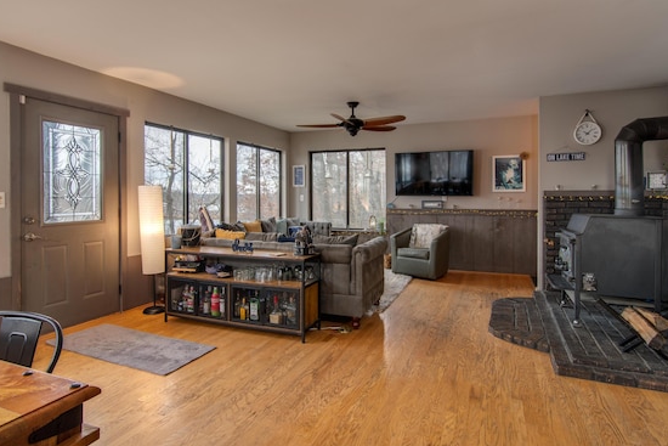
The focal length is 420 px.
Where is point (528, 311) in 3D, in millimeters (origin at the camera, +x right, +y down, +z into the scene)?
(2058, 938, 4560)

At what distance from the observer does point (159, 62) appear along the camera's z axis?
3999 millimetres

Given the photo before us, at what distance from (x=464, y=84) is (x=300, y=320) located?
11.0 feet

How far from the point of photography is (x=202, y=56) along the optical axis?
3.87 metres

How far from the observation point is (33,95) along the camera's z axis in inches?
145

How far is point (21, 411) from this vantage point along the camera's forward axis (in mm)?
947

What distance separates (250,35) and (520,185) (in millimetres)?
5344

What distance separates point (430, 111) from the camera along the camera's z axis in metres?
6.59

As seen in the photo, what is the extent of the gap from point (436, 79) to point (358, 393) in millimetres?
3547

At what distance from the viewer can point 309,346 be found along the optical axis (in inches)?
144

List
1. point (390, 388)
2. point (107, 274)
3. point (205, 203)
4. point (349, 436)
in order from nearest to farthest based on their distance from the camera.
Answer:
1. point (349, 436)
2. point (390, 388)
3. point (107, 274)
4. point (205, 203)

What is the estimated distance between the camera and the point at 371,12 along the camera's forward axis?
302 cm

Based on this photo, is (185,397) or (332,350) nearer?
(185,397)

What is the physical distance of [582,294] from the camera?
4.25m

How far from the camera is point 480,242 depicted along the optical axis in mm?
7306

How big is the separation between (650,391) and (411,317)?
6.85 ft

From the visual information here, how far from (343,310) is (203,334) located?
1.36 meters

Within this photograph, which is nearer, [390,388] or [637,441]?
[637,441]

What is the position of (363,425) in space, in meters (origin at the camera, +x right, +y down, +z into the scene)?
(0.17, 1.16, 2.42)

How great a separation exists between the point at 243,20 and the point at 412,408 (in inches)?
116

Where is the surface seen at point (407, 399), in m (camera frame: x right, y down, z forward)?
(0.47, 1.14, 2.75)

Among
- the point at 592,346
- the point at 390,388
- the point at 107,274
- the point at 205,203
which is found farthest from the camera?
the point at 205,203

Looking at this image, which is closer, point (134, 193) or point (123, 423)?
point (123, 423)
